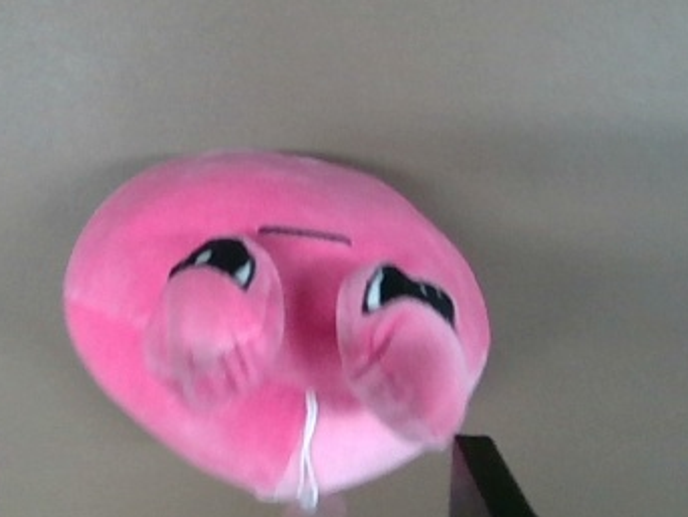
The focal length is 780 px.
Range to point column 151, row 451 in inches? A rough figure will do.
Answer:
17
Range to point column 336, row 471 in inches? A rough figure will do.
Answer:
12
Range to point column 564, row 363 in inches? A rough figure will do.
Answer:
18
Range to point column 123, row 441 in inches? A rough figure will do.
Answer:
17
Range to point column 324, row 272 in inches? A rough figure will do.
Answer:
11
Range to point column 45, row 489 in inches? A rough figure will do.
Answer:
17
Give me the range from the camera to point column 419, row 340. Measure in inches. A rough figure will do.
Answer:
10
